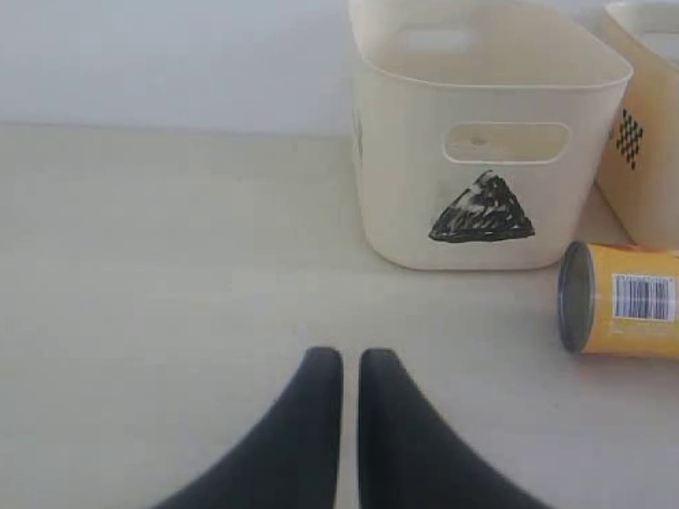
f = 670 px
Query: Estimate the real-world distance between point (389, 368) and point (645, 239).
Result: Around 18.9 in, point to point.
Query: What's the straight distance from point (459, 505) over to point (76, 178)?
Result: Around 23.4 in.
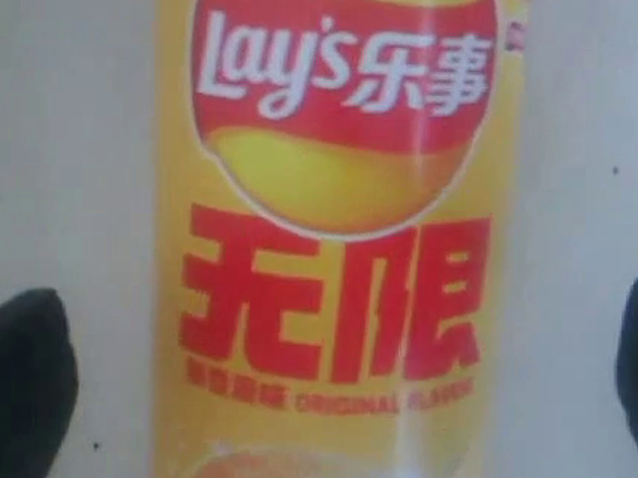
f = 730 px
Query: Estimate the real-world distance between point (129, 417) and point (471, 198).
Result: Around 5.5 in, point to point.
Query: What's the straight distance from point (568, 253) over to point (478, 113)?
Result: Around 3.5 in.
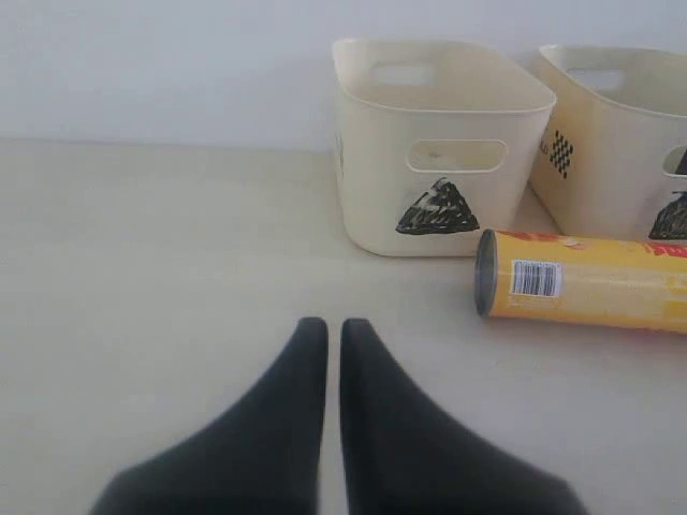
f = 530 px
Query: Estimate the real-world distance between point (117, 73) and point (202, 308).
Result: Around 14.8 in, point to point.
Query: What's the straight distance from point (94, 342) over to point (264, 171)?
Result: Around 12.3 in.
